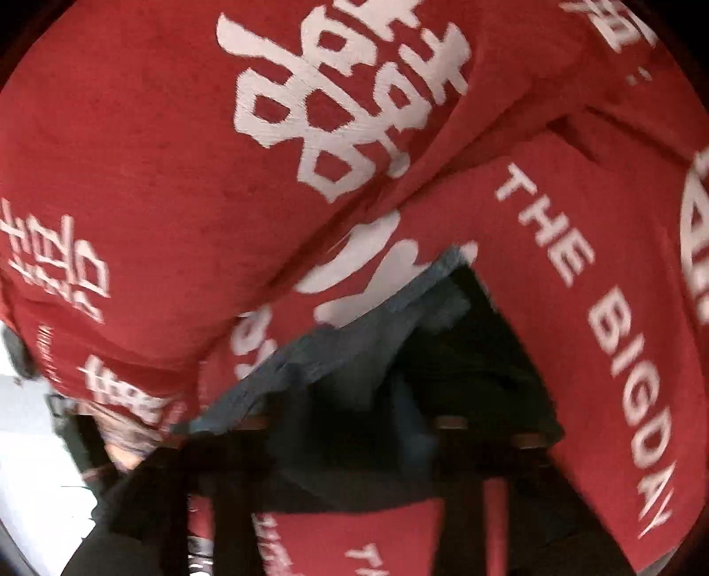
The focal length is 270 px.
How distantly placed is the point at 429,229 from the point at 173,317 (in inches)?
12.61

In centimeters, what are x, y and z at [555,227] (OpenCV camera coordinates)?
(15.5, -5.7, 15.7)

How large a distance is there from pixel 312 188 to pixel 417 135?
99 mm

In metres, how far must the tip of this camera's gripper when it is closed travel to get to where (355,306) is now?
0.13

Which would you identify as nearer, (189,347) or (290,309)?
(290,309)

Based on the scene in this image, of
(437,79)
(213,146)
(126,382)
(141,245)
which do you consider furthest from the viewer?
(126,382)

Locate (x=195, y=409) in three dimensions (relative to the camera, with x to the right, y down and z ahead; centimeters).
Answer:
(-37.4, 25.7, 54.7)

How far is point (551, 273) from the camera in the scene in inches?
6.09

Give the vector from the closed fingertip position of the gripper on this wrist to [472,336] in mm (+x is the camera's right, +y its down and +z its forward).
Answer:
(82, -14, 42)

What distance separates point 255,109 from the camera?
0.15 m

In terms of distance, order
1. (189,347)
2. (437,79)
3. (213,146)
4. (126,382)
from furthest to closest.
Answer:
(126,382) → (189,347) → (213,146) → (437,79)

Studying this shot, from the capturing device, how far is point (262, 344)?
0.34m

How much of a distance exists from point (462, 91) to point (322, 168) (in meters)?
0.13

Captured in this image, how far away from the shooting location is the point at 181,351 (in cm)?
40.2

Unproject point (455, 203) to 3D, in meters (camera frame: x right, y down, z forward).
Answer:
(0.089, -0.084, 0.207)

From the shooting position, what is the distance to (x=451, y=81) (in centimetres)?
14.1

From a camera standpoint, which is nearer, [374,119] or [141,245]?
[374,119]

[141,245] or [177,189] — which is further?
[141,245]

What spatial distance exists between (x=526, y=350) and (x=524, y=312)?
0.03 meters

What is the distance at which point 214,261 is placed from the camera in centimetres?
24.4

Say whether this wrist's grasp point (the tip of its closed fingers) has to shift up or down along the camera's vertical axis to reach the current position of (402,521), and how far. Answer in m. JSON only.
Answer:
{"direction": "down", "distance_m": 0.155}

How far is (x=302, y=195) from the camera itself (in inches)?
8.42

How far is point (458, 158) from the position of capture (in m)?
0.20

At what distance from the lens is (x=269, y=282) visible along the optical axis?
1.004 feet

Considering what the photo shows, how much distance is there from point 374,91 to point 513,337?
0.20 metres

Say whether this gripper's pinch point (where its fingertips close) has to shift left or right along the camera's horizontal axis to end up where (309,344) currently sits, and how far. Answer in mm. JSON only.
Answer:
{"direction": "left", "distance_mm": 39}

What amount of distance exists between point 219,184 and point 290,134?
7.0 cm
